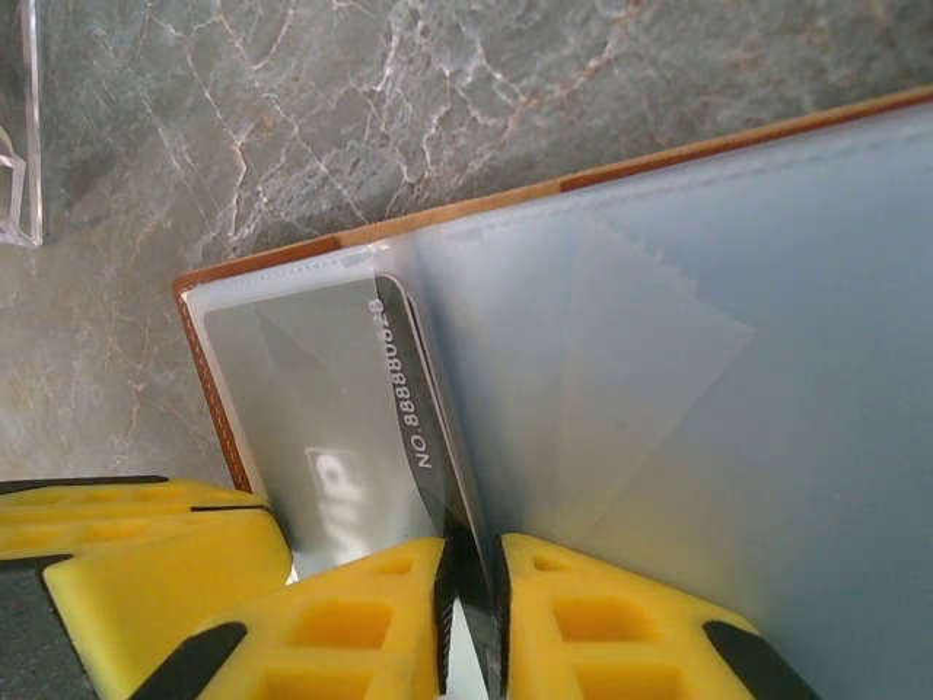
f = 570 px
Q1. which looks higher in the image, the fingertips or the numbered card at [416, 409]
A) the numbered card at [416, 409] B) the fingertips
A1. A) the numbered card at [416, 409]

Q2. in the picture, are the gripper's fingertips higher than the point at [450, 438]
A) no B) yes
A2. A) no

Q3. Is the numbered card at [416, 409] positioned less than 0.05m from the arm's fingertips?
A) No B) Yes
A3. B) Yes

